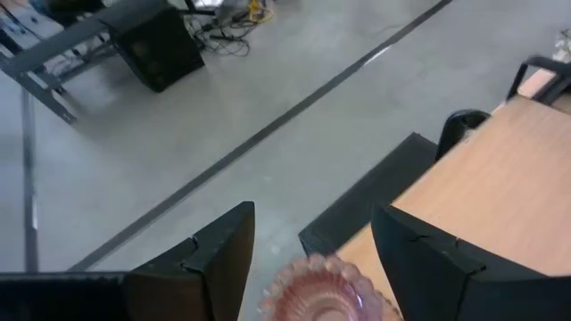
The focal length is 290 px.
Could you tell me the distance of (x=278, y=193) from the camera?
1437 mm

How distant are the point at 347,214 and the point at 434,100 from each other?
1152 millimetres

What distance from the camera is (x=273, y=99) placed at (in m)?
1.883

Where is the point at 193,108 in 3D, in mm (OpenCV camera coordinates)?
(-670, -389, 2039)

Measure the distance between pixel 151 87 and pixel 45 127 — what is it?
1017 millimetres

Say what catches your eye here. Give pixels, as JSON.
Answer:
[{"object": "pink glass holder", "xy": [321, 290]}]

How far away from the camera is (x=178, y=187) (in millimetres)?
1627

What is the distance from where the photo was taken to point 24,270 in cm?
153.7

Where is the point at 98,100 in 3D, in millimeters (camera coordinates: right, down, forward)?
(-1605, -535, 2426)

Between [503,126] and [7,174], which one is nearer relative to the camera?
[503,126]

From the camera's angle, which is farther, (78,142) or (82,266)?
(78,142)

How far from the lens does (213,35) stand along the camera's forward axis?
2613 millimetres

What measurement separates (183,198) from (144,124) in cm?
81.4

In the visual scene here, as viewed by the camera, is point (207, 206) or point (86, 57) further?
point (86, 57)

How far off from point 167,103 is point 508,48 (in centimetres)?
223.7

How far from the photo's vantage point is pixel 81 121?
90.37 inches

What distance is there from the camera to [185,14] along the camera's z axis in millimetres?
2764

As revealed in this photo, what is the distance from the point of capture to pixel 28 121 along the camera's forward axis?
2.506 metres
